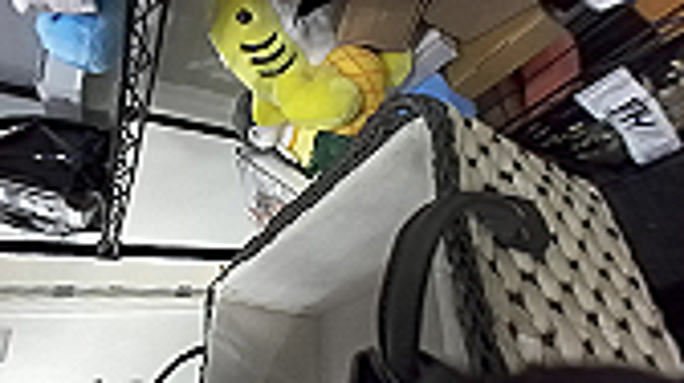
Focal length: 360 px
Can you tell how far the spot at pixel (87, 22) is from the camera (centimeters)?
31.2 cm, roughly.
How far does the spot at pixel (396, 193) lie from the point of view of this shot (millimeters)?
About 248 mm.
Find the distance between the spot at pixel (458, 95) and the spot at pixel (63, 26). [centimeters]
I get 43.5 cm.
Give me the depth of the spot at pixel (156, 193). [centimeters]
It's 112.9 cm away.
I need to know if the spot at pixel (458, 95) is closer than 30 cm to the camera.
nope
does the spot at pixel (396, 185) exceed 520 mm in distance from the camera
nope
